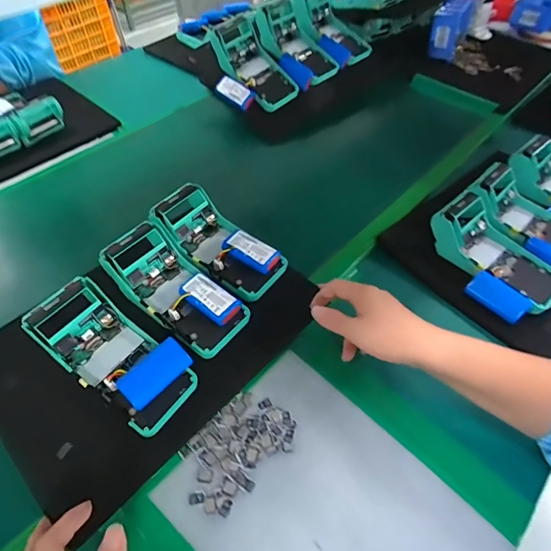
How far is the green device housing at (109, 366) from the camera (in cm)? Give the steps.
Edge pixels: (47, 298), (179, 408)
Physical span ≈ 17.2 cm
Span in the image = sqrt((179 - 47)^2 + (408 - 298)^2) = 172 px
Focal length ≈ 390 px
Distance = focal length * physical span / span in the image = 390 * 17.2 / 172 = 39.0 cm
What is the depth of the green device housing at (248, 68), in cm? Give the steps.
Edge pixels: (221, 22), (279, 108)
Physical span ≈ 18.8 cm
Span in the image = sqrt((279 - 221)^2 + (108 - 22)^2) = 104 px
Distance = focal length * physical span / span in the image = 390 * 18.8 / 104 = 70.5 cm
